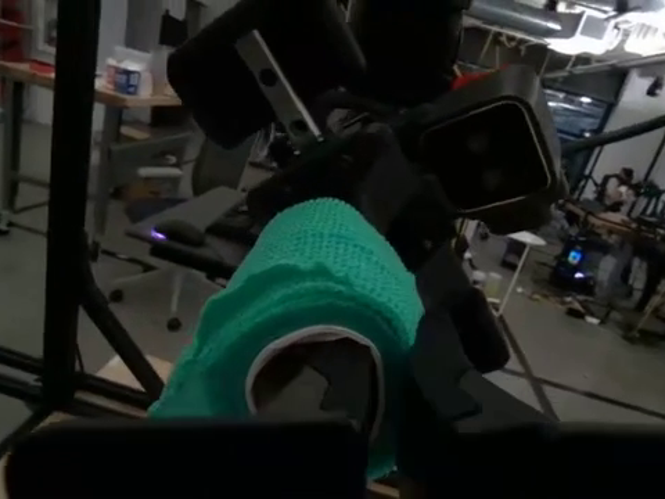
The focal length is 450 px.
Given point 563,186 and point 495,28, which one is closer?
point 563,186

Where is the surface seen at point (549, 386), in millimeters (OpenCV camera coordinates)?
(1327, 836, 2729)

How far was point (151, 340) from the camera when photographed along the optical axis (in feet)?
6.739

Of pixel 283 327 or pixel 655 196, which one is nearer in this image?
pixel 283 327

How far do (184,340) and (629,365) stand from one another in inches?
125.29

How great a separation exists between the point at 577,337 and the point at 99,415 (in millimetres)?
3729

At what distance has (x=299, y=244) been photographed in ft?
0.349

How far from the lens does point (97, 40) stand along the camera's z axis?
0.515 meters

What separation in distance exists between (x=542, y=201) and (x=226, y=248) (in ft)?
3.115

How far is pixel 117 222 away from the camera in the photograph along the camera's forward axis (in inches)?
115.63

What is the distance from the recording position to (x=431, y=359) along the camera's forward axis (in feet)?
0.249

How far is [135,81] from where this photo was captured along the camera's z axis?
8.522ft

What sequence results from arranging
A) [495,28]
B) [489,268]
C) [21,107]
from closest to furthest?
[21,107] < [489,268] < [495,28]

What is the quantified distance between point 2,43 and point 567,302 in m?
5.772

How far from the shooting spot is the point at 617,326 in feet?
12.904

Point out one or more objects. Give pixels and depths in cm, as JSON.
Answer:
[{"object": "bandage", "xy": [299, 326], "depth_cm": 9.1}]

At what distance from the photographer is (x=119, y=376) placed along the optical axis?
771mm

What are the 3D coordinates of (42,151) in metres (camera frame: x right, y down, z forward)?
(-2.166, -0.728, 3.299)
